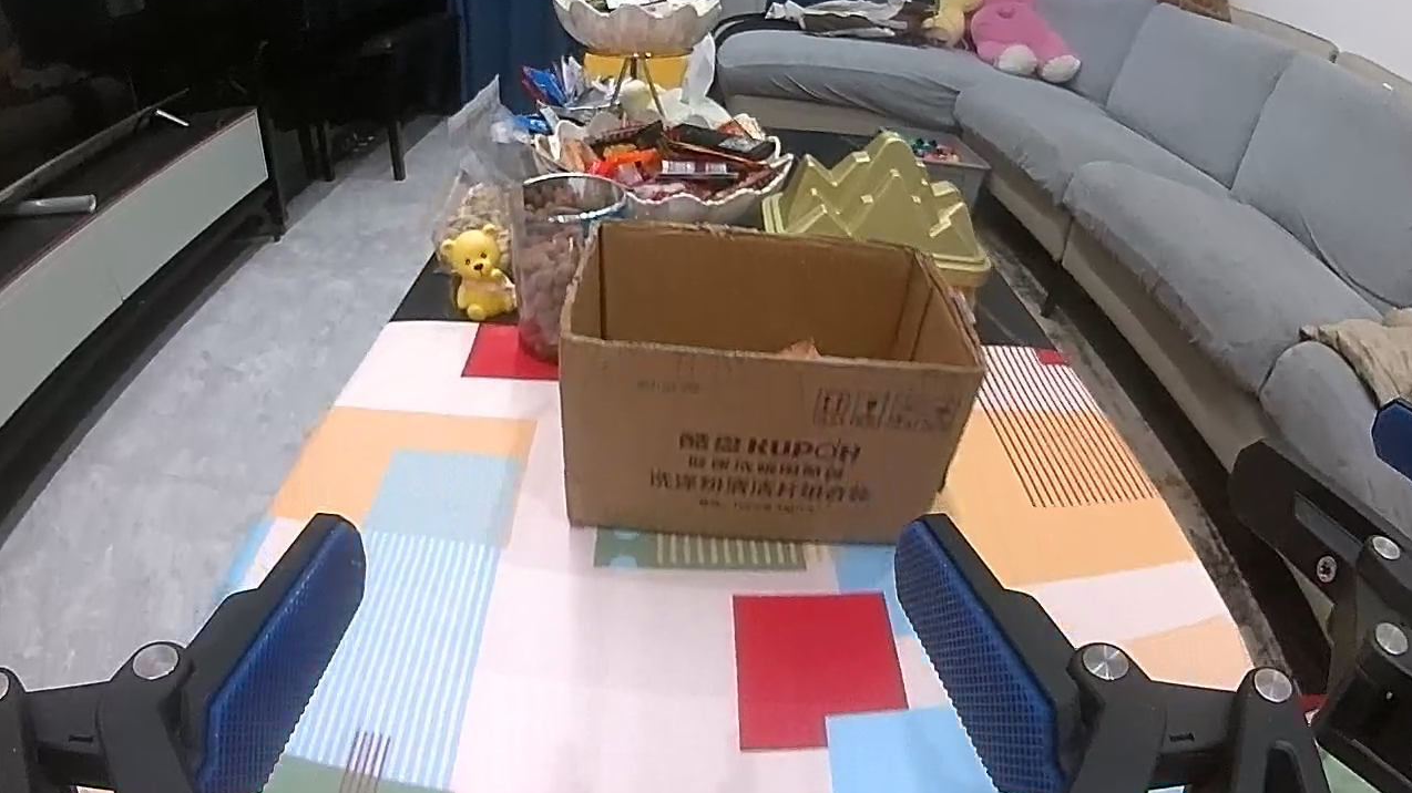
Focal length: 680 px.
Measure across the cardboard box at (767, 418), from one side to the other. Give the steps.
Actual span: about 20.3 cm
Edges: (759, 536), (780, 236)
Apparent span = sqrt((780 - 759)^2 + (536 - 236)^2) = 301 px
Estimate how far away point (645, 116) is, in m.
0.84
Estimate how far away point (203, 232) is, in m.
1.40
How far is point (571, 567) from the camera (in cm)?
40.6
